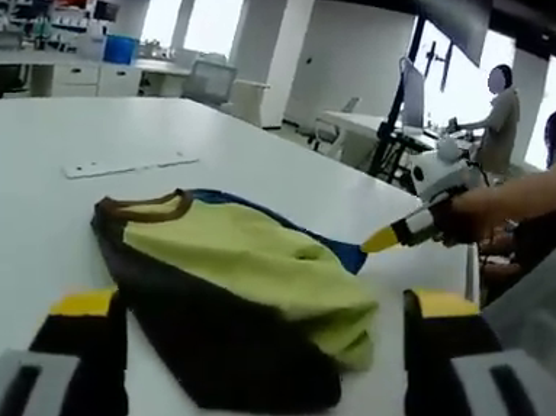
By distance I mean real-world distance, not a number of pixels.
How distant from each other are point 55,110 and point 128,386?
2.653 feet

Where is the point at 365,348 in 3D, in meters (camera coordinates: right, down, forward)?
(0.082, 0.135, 0.259)

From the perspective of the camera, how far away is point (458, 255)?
0.540 meters

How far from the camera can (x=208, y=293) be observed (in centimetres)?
26.4

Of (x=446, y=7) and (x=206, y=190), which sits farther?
(x=446, y=7)

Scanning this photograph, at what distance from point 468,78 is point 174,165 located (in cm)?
456.2

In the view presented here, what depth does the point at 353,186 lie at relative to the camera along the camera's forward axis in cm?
76.5

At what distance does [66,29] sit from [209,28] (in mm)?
3141

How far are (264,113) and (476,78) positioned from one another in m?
3.393

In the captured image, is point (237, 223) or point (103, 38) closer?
point (237, 223)

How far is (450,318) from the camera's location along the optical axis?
91 millimetres

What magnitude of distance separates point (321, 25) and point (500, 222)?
18.424ft

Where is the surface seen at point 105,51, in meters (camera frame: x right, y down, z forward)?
(-1.611, -1.407, 2.229)

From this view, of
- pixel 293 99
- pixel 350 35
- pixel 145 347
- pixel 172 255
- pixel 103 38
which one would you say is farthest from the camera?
pixel 293 99

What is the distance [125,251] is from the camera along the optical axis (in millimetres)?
288

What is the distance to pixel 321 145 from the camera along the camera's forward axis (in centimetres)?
345.2

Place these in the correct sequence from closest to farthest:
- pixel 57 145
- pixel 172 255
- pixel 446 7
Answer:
pixel 172 255
pixel 57 145
pixel 446 7

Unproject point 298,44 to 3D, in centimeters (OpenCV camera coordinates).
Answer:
(36.4, -267.9, 451.2)

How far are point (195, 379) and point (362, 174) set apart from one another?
0.786 meters

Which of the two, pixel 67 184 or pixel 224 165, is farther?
pixel 224 165

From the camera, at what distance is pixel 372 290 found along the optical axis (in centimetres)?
38.3

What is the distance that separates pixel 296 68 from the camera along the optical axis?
5.219m

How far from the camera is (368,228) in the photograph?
0.558 m
